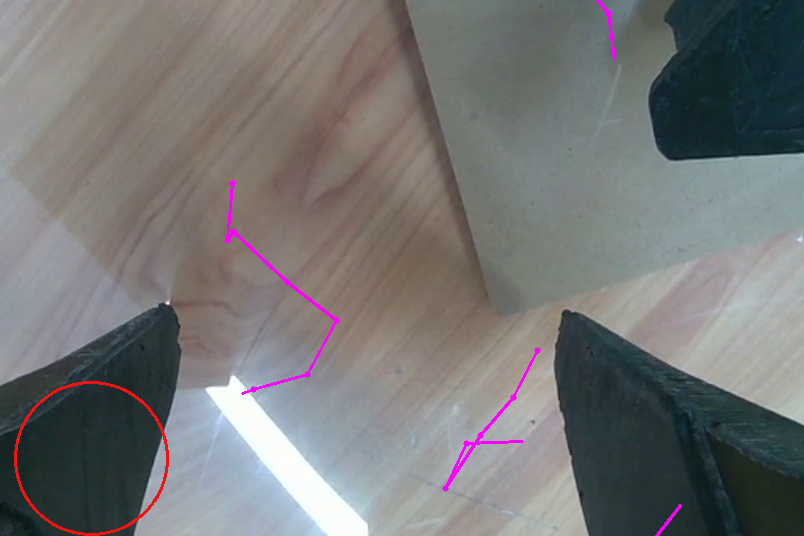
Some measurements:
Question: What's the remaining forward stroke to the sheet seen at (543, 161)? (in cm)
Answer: About 3.8 cm, forward only.

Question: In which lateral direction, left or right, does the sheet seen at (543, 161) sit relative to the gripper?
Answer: Going by the photo, right.

